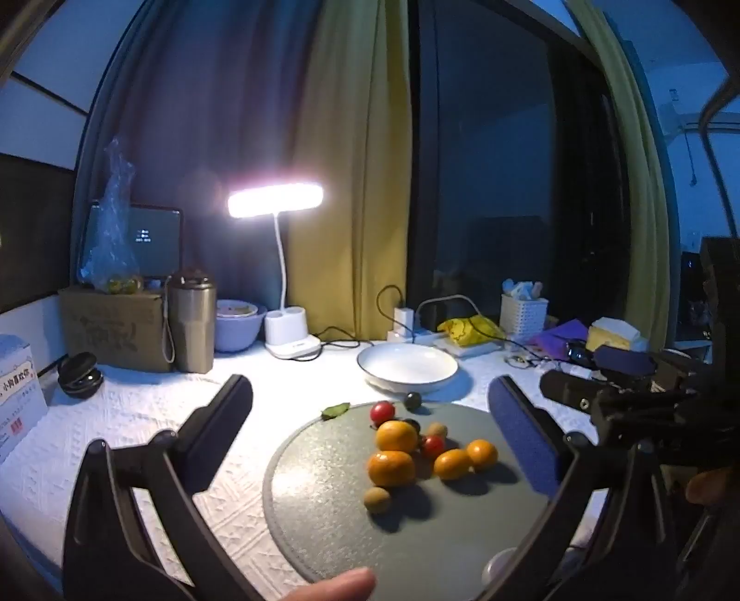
What distance separates the surface at (240, 98) from the camera? Use inches.
About 18.8 in
nearer the camera? the surface at (512, 129) or the surface at (428, 414)
The surface at (428, 414)
I need to know if the surface at (478, 359) is closer than 30 in to the camera.
Yes
What is the depth value of the surface at (314, 254)? Use inches.
About 23.1 in
What's the distance from my viewpoint to the surface at (380, 276)? Use inches.
About 25.1 in
In this picture, how far from the camera is the surface at (432, 524)? Use inches.
About 7.1 in
Can you estimate how far the surface at (432, 524) is from the surface at (380, 276)? Use inches.
About 20.4 in
